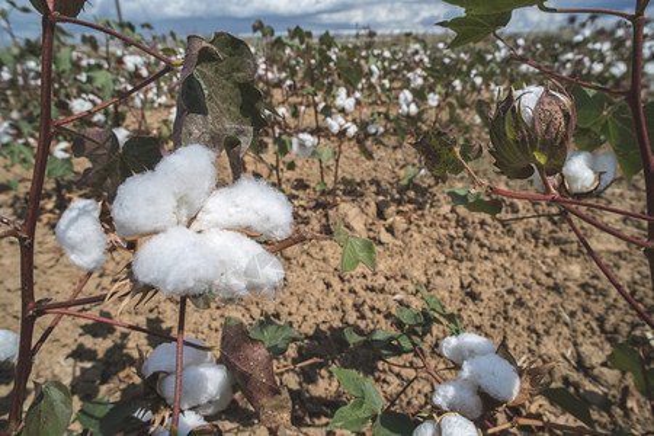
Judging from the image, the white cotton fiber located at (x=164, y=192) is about 4.6cm long.
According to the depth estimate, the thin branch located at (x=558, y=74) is 26.0cm from the camera.
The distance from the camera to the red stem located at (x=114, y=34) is 20.1cm.
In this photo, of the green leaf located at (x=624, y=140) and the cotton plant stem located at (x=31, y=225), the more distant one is the green leaf.
